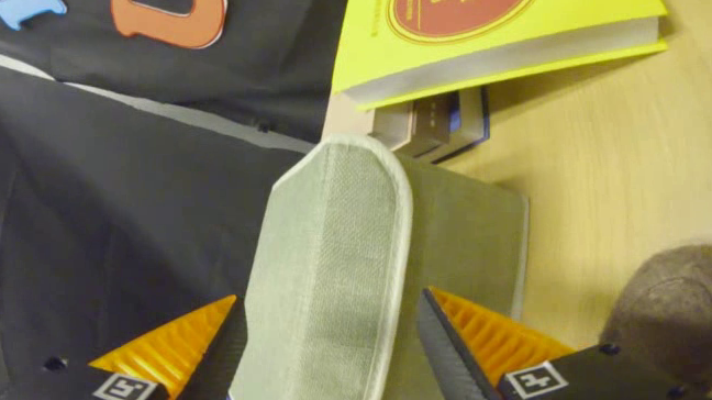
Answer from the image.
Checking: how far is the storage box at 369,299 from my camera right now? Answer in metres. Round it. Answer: Approximately 0.18 m
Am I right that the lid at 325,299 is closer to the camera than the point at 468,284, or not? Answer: Yes
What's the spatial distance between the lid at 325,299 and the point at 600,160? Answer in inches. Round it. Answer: Approximately 8 in
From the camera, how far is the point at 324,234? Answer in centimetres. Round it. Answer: Approximately 19 cm
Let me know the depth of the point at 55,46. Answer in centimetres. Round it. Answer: Approximately 72 cm
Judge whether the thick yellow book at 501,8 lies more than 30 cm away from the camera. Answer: No
